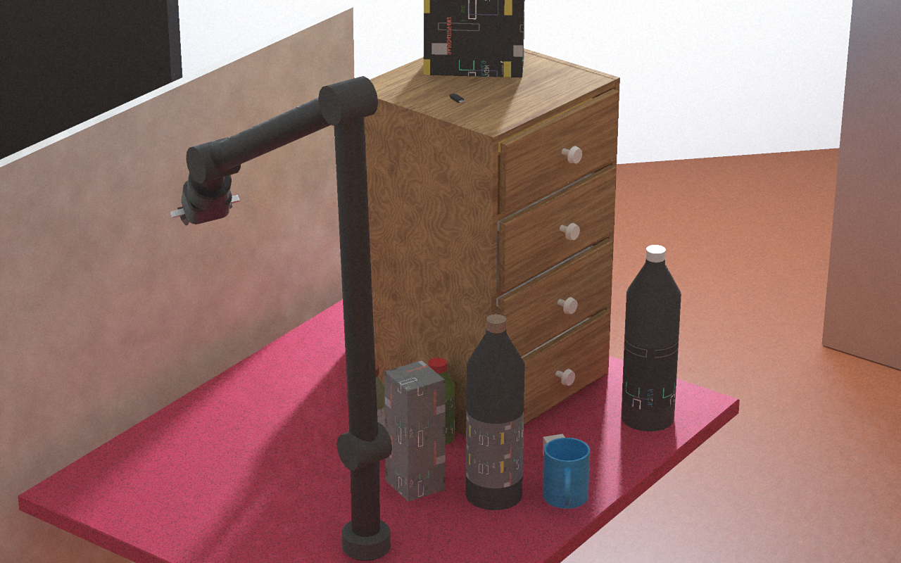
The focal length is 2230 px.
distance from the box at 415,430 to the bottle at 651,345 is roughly 0.43 m
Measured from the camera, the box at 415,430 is 3.40 m away.
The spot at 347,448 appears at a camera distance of 3.24 m.
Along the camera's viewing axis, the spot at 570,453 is 3.47 m out.
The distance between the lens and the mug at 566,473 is 3.39 m.
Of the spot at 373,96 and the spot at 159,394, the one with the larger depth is the spot at 159,394.
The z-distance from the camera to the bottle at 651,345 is 3.57 m.
